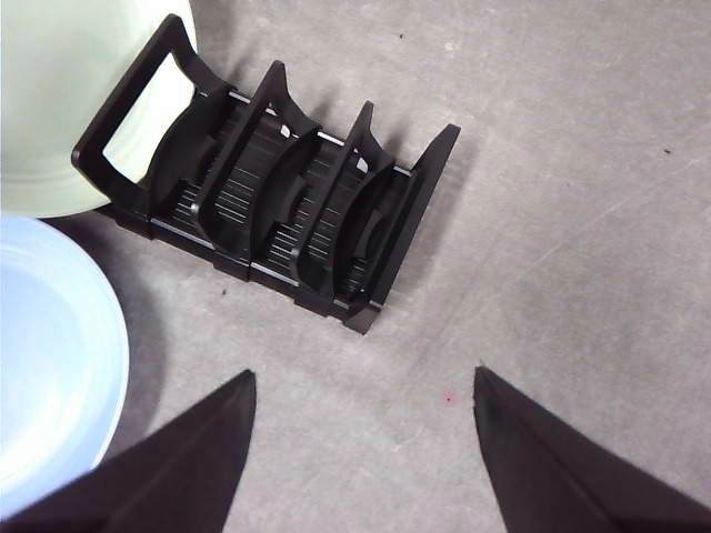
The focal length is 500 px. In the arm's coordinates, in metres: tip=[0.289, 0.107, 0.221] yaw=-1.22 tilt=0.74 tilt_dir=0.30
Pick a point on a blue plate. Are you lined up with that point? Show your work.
Blue plate: at (44, 368)
Going straight down, the gripper lands at: (344, 428)
Offset right in the picture: about -0.178 m
Offset up in the picture: about 0.030 m
Picture right, in the arm's axes = (cos(yaw), sin(yaw)) = (cos(-1.22), sin(-1.22)) = (0.344, -0.939)
Picture up, in the arm's axes = (-sin(yaw), cos(yaw)) = (0.939, 0.344)
Move = offset right * picture right + offset up * picture up = -0.178 * (0.344, -0.939) + 0.030 * (0.939, 0.344) = (-0.033, 0.177) m
New position = tip + move = (0.289, 0.107) + (-0.033, 0.177) = (0.256, 0.284) m
Length of the move = sqrt((-0.033)^2 + 0.177^2) = 0.180 m
Lined up (within 0.02 m)? 0.180 >= 0.02, so no
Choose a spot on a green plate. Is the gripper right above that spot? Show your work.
Green plate: at (56, 100)
Going straight down, the gripper lands at: (344, 428)
Offset right in the picture: about -0.180 m
Offset up in the picture: about 0.182 m
Picture right, in the arm's axes = (cos(yaw), sin(yaw)) = (cos(-1.22), sin(-1.22)) = (0.344, -0.939)
Picture up, in the arm's axes = (-sin(yaw), cos(yaw)) = (0.939, 0.344)
Move = offset right * picture right + offset up * picture up = -0.180 * (0.344, -0.939) + 0.182 * (0.939, 0.344) = (0.109, 0.232) m
New position = tip + move = (0.289, 0.107) + (0.109, 0.232) = (0.398, 0.339) m
Length of the move = sqrt(0.109^2 + 0.232^2) = 0.256 m
Lined up (within 0.02 m)? 0.256 >= 0.02, so no
